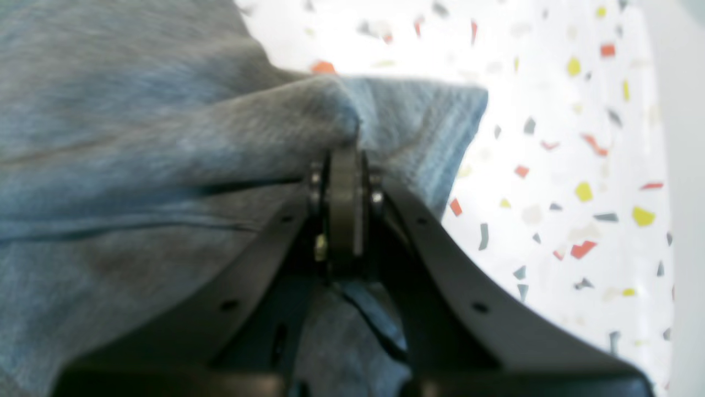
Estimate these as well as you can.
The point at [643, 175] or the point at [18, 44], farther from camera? The point at [643, 175].
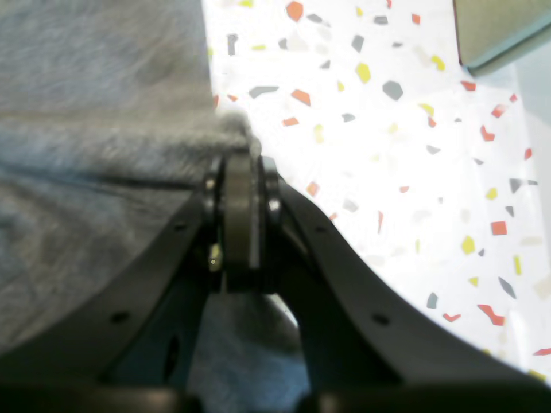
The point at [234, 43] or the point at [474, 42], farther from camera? The point at [474, 42].
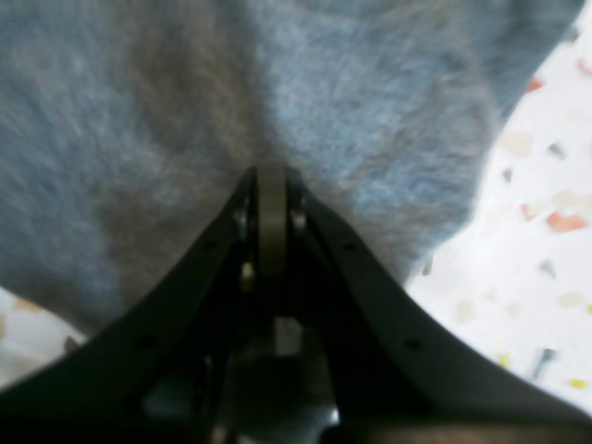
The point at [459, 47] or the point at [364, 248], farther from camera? The point at [459, 47].
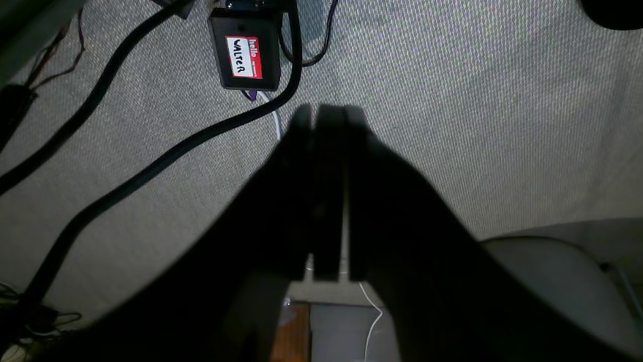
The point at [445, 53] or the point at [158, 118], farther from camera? The point at [158, 118].
